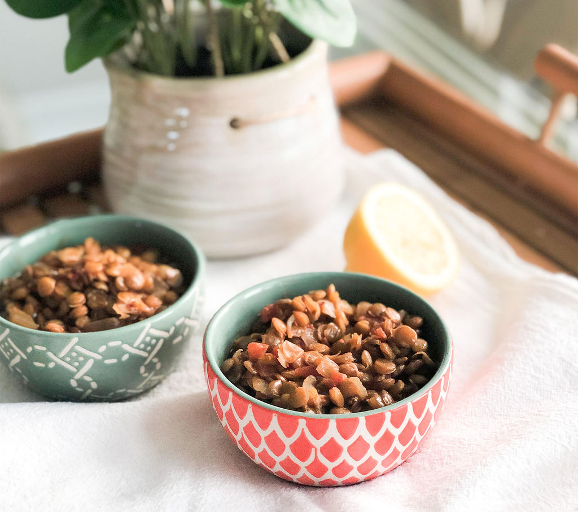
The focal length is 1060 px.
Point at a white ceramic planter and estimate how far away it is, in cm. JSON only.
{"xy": [226, 152], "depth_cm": 63.1}
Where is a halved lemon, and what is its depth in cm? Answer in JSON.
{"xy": [400, 240], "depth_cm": 63.2}
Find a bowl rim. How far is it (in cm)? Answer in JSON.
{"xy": [326, 416], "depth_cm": 47.7}
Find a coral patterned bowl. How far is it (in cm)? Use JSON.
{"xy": [324, 432], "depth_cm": 47.9}
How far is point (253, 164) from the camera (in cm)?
63.6
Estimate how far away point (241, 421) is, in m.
0.495
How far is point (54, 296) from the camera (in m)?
0.557
